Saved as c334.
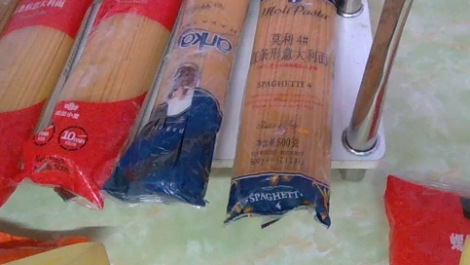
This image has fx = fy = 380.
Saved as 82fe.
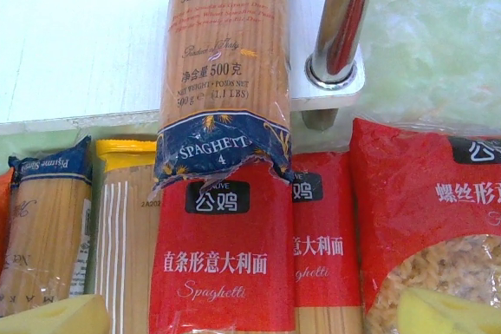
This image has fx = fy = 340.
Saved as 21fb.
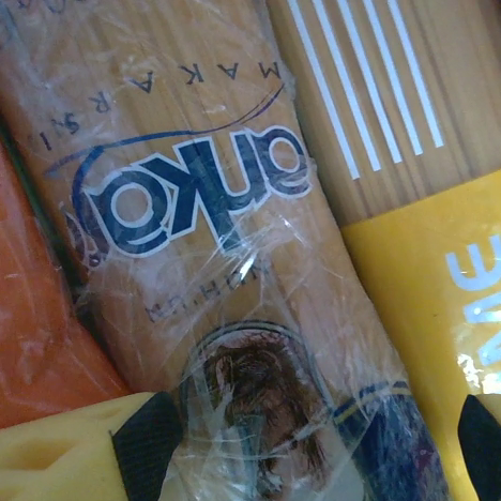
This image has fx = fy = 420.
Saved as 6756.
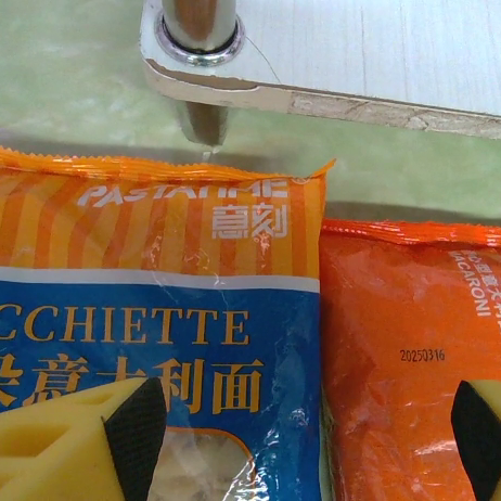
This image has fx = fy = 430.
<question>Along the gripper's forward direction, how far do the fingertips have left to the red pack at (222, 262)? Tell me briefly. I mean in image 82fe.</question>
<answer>3.3 inches in the pointing direction.</answer>
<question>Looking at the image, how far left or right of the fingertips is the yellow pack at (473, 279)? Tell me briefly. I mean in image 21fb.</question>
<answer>Close to 1.6 inches to the right.</answer>
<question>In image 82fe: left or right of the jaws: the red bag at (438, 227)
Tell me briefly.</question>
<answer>Right, no doubt.</answer>
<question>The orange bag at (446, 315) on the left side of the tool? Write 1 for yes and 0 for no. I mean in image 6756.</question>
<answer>0</answer>
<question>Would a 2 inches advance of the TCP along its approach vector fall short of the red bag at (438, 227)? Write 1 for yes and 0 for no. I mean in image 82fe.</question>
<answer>1</answer>
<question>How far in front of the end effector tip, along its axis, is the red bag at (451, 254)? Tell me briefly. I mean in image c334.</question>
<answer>5.6 inches in the pointing direction.</answer>
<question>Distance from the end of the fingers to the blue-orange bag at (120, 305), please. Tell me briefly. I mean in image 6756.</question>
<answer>I estimate 2.9 inches.</answer>
